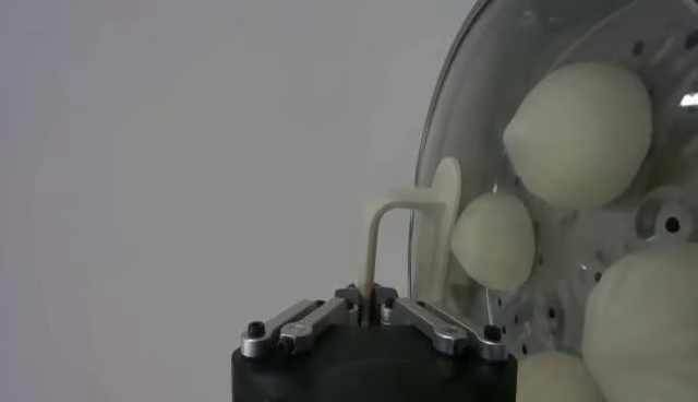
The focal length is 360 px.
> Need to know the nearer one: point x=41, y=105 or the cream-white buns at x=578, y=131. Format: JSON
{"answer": "cream-white buns at x=578, y=131"}
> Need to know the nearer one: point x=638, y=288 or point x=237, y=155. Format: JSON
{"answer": "point x=638, y=288"}
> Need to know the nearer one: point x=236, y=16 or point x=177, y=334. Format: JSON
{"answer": "point x=236, y=16"}
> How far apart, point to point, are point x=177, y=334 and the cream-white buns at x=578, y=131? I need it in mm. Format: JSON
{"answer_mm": 525}
